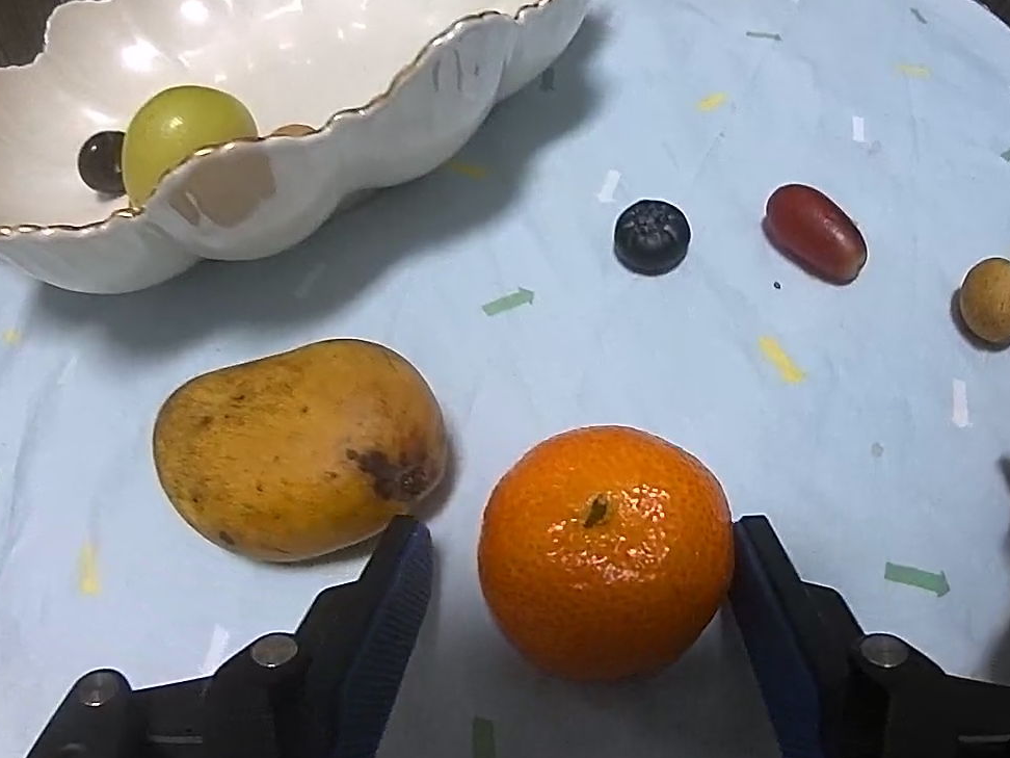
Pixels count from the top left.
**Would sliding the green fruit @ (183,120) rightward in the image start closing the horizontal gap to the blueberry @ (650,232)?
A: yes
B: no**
A

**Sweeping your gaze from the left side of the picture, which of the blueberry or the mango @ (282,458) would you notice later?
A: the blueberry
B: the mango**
A

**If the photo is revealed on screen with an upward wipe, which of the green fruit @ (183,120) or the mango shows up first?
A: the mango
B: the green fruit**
A

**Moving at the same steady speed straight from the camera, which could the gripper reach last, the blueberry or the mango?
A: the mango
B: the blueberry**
B

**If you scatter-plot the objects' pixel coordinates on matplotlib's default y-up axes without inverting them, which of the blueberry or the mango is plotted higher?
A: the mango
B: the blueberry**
A

